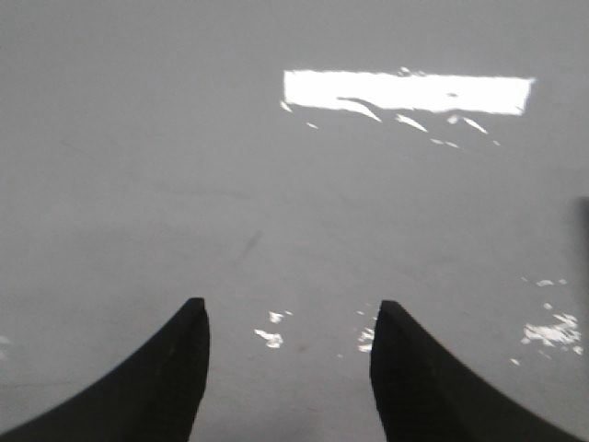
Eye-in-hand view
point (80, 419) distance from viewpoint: 6 cm.
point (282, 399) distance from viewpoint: 18 cm.
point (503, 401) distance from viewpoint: 7 cm.
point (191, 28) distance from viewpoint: 21 cm.
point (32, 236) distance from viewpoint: 18 cm.
